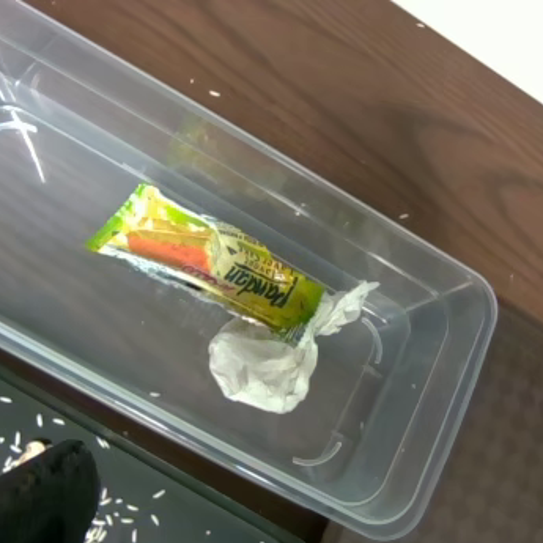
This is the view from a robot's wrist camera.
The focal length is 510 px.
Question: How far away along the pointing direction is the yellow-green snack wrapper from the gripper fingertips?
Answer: 0.21 m

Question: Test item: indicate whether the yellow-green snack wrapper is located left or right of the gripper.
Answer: left

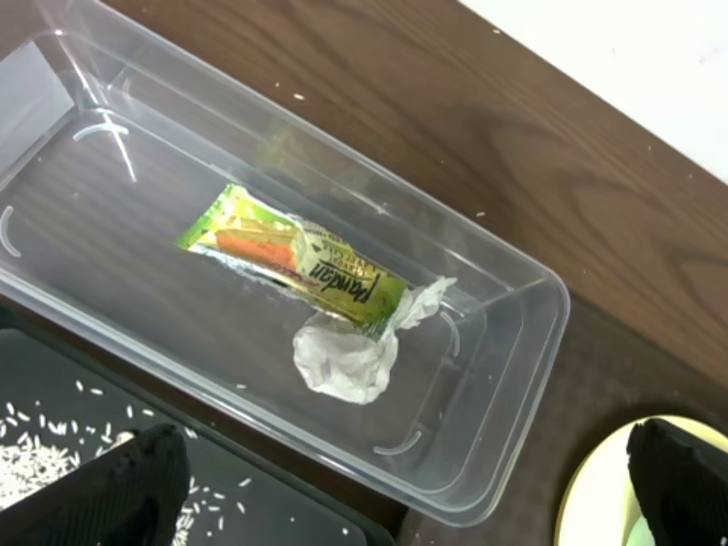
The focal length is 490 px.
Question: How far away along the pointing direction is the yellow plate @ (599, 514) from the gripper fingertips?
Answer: 0.15 m

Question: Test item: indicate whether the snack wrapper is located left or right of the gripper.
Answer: left

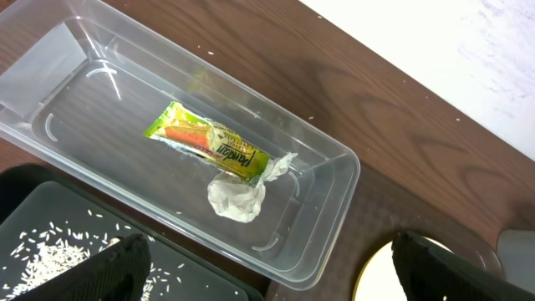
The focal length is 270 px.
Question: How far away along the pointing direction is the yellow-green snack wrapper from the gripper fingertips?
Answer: 0.20 m

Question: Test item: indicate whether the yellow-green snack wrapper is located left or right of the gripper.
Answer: left

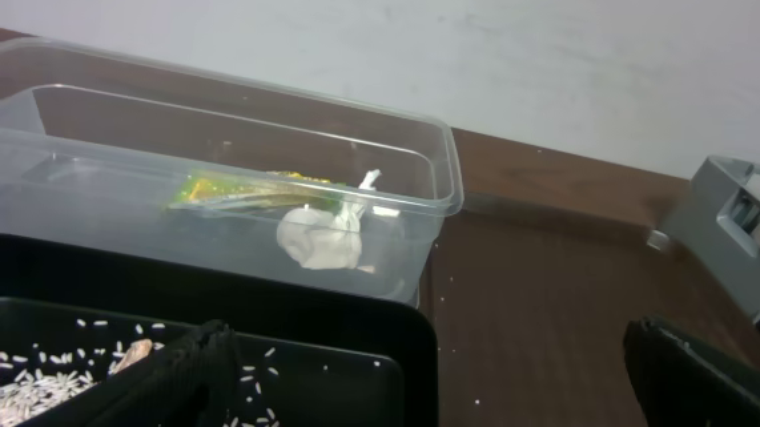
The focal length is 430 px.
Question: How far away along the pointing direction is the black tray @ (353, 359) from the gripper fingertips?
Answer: 0.13 m

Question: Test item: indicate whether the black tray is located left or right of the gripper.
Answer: left

